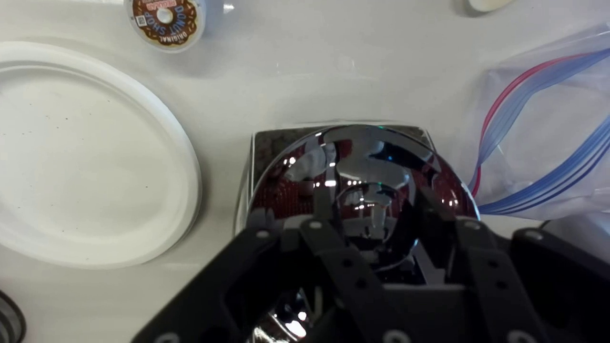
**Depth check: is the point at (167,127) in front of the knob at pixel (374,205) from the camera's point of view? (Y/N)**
N

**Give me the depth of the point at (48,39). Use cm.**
Roughly 27.1 cm

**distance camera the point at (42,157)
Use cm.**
Roughly 31.5 cm

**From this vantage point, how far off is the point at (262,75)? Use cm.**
Roughly 29.7 cm

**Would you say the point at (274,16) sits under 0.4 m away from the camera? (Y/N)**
Y

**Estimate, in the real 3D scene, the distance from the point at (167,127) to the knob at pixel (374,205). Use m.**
Roughly 0.193 m

